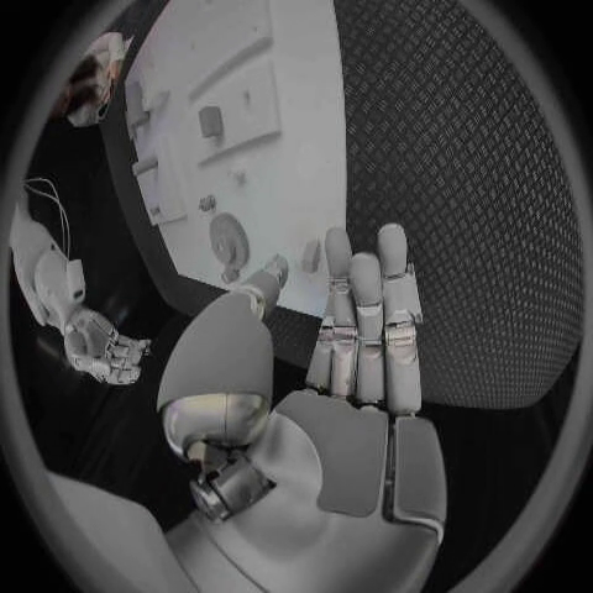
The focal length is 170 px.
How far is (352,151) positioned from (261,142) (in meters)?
0.08

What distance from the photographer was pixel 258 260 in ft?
0.69

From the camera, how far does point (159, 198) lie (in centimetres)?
21.0

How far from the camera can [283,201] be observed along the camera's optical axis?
15.9 cm

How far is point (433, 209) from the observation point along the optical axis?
101mm

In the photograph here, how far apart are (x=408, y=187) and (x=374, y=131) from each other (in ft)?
0.14

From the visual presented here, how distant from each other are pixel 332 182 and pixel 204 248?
0.22 metres

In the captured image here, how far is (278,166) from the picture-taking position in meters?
0.14

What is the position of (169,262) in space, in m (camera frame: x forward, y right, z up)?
(0.351, -0.331, 0.065)

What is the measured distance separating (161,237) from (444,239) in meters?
0.50

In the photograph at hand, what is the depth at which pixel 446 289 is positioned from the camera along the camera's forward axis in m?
0.12

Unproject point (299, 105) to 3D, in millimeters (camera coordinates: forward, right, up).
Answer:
(104, -1, 123)

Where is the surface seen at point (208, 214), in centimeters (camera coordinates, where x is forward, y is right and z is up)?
(20.6, -12.8, 9.0)

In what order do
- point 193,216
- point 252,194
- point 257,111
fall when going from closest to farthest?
point 257,111 < point 252,194 < point 193,216

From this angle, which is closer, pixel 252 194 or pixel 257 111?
pixel 257 111

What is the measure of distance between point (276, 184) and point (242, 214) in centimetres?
5.6

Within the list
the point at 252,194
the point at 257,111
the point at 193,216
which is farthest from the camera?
the point at 193,216

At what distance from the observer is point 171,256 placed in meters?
0.33

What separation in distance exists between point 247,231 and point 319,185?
9.9 cm

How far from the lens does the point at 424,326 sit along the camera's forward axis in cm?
15.8

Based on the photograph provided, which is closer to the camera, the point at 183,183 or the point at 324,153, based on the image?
the point at 324,153

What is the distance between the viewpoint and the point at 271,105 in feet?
0.34

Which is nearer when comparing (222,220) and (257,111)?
(257,111)
